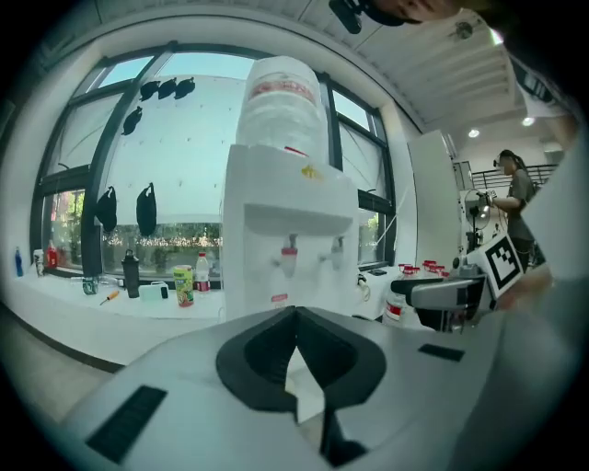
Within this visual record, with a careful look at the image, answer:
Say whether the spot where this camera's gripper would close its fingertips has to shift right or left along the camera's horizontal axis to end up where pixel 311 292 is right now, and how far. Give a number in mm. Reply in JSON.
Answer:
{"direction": "right", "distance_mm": 33}

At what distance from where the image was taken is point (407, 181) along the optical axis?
127.2cm

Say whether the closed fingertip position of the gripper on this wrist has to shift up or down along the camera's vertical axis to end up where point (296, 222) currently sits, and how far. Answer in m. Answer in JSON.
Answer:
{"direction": "up", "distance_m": 0.079}

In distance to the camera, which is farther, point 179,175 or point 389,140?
point 389,140

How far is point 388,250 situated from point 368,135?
1.395 metres

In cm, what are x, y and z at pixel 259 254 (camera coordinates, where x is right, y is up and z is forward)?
(-5.5, -2.9, 22.1)

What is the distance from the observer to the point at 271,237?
0.230 meters

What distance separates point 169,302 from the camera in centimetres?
48.4

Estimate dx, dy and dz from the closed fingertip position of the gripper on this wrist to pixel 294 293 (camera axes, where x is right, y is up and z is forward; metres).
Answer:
(-0.004, -0.066, 0.166)

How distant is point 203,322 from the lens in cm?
42.5

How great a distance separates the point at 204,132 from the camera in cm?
72.2

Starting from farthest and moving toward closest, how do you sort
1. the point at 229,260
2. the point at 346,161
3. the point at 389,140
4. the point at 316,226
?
the point at 389,140, the point at 346,161, the point at 316,226, the point at 229,260

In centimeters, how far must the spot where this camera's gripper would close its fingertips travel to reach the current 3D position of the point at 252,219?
14.1

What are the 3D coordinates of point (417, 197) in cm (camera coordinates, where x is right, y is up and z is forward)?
(136.7, 43.1, 119.9)

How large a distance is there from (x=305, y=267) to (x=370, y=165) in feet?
5.199

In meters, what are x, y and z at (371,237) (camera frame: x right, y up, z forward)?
(0.850, -0.015, 1.393)

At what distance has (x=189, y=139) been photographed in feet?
2.244

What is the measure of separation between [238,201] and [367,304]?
3.412 feet

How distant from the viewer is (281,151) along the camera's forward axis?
0.215 m

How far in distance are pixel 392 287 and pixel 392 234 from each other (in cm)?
159.5

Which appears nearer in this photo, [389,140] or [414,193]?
[414,193]

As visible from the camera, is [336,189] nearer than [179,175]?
Yes

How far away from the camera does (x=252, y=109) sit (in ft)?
0.879

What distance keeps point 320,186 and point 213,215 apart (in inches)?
29.70

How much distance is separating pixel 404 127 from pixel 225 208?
7.430 feet

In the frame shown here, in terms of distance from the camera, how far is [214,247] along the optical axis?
2.613 feet

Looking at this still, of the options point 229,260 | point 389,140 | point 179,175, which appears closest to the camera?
point 229,260
